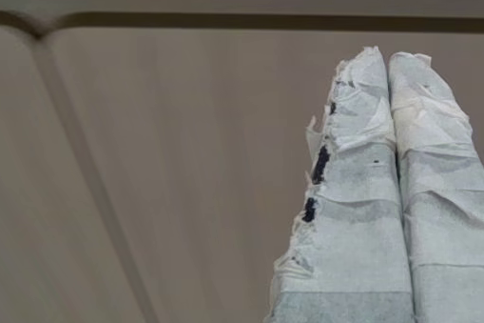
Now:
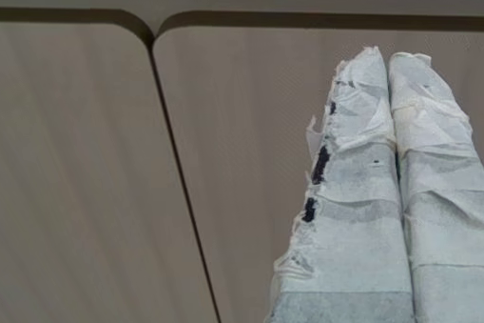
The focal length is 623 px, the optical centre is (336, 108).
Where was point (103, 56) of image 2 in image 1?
[0, 57]
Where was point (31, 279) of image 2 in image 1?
out of view
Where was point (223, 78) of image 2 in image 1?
[123, 78]
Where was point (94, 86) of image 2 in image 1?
out of view
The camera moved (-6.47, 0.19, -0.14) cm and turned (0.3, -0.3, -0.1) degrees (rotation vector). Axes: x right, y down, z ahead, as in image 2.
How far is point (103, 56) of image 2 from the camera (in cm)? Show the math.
Same point in image 1: (0, 57)
Lens distortion: small
With the camera's turn undone = (0, 57) rotated by (-0.3, 0.3, 0.1) degrees = (4, 60)
Parallax in x = 4 - 103 = -99 px
Pixels from centre = 4 - 336 = -332 px
Depth = (focal length · move right - pixels from centre · move ahead) / parallax = (623 · (-6.47) - (-332) · (-0.14)) / (-99) = (-4030.81 - 46.48) / (-99) = -4077.29 / (-99) = 41.2 cm
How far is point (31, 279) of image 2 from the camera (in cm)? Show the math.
Same point in image 1: out of view, so can't triangulate
Depth by eye ≈ 59.8 cm
